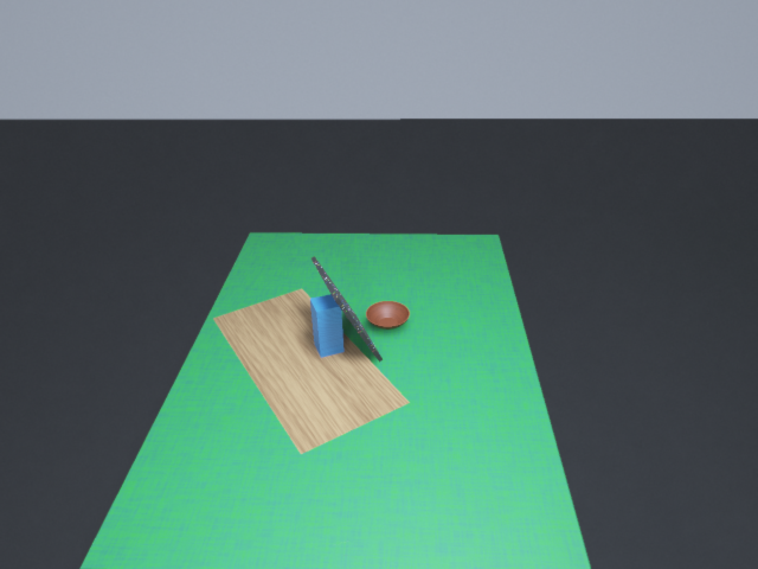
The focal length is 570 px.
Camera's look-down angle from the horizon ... 33°
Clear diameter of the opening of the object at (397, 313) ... 8.4 centimetres
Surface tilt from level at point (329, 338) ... 90°
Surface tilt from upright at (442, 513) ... 90°
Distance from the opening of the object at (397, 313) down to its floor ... 2.4 centimetres
